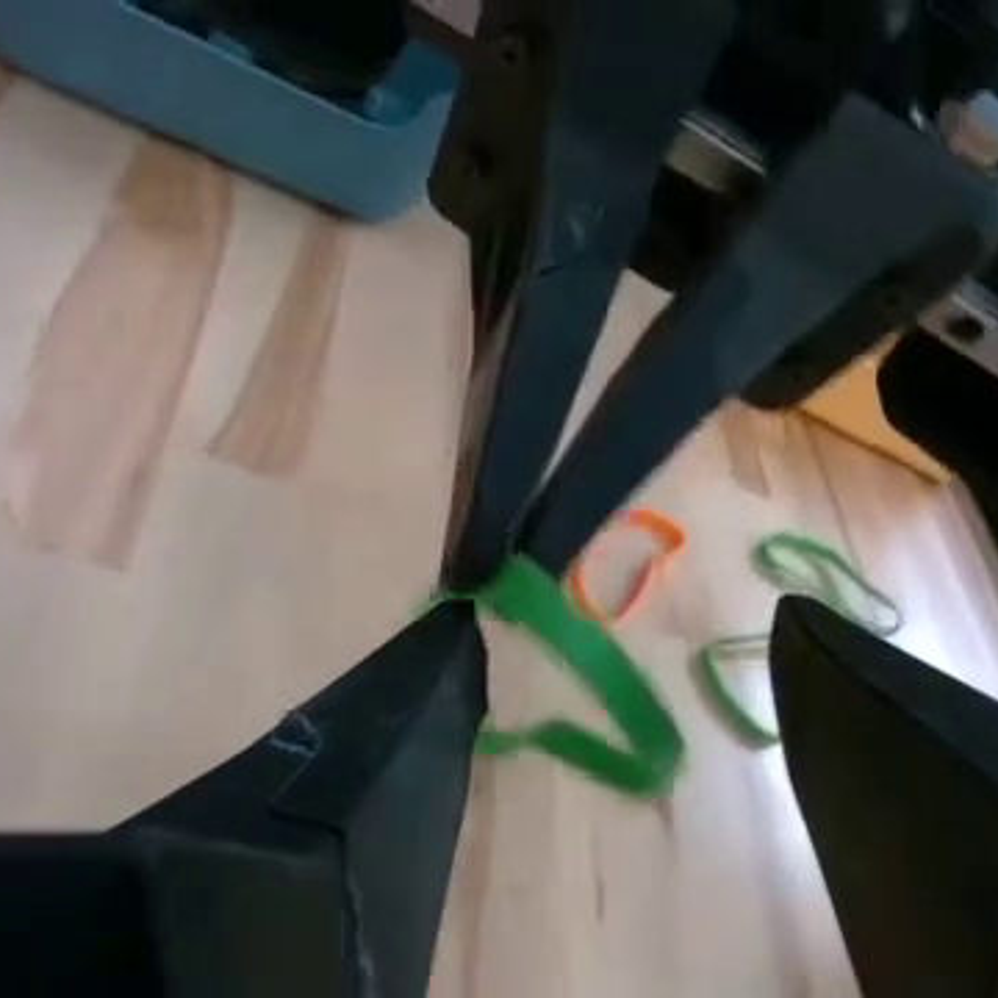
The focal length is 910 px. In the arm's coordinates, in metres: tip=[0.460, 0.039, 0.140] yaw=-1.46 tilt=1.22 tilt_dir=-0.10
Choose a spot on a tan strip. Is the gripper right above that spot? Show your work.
Tan strip: pixel (128, 314)
Where the gripper would land: (279, 989)
Gap right in the picture ≈ -0.096 m
Gap up in the picture ≈ 0.187 m
Picture right, in the arm's axes = (cos(yaw), sin(yaw)) = (cos(-1.46), sin(-1.46)) = (0.111, -0.994)
Picture up, in the arm's axes = (-sin(yaw), cos(yaw)) = (0.994, 0.111)
Move = gap right × picture right + gap up × picture up = -0.096 × (0.111, -0.994) + 0.187 × (0.994, 0.111) = (0.175, 0.116) m
Goal = tip + move = (0.460, 0.039) + (0.175, 0.116) = (0.635, 0.155) m
Length of the move = √(0.175² + 0.116²) = 0.210 m
Lined up (within 0.02 m)? 0.210 ≥ 0.02, so no
